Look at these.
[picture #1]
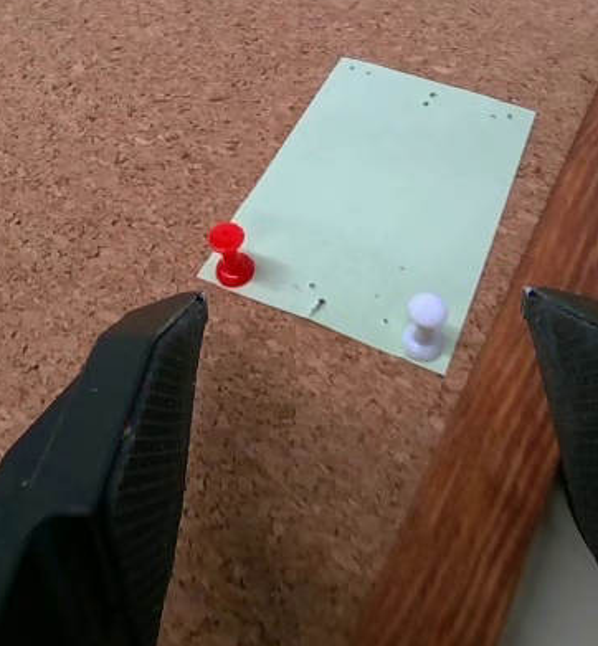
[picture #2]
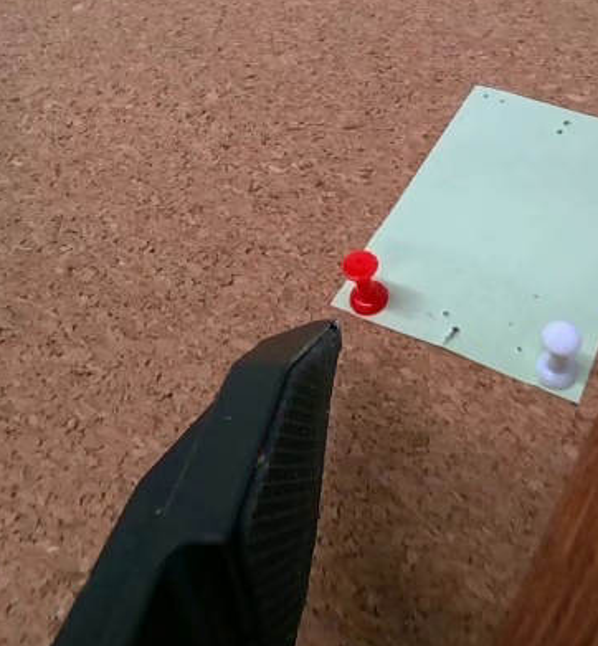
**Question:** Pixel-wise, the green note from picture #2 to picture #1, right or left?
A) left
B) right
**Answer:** A

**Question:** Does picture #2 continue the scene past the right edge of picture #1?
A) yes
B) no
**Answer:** B

